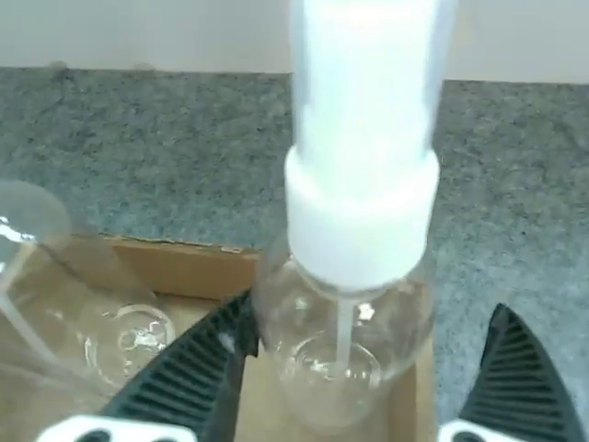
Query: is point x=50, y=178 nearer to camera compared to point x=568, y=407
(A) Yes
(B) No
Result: (B) No
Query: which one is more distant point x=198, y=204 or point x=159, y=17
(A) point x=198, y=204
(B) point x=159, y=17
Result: (B) point x=159, y=17
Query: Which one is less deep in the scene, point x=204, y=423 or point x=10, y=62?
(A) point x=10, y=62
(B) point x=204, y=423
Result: (B) point x=204, y=423
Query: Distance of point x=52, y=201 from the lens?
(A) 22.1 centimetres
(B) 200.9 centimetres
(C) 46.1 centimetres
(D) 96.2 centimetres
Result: (A) 22.1 centimetres
